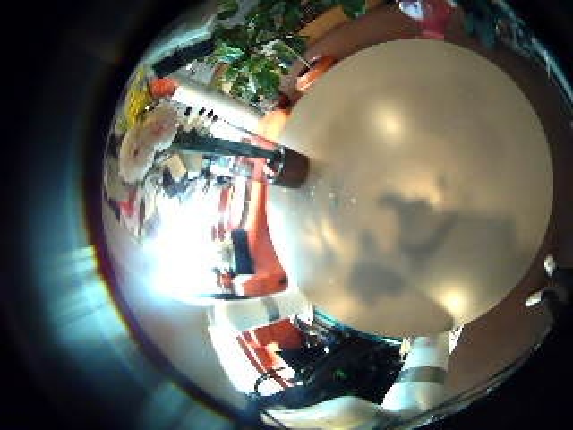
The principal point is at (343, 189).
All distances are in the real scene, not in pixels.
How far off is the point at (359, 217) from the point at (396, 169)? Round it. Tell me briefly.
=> They're about 5 inches apart.
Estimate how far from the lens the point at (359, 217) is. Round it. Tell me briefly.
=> Roughly 11 inches.
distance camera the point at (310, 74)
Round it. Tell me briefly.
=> 50 inches, roughly.
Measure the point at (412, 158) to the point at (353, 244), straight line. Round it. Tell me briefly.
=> 8 inches
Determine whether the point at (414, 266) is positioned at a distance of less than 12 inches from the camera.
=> yep
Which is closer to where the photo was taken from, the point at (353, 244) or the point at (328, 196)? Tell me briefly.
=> the point at (353, 244)
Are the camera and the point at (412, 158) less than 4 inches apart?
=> nope
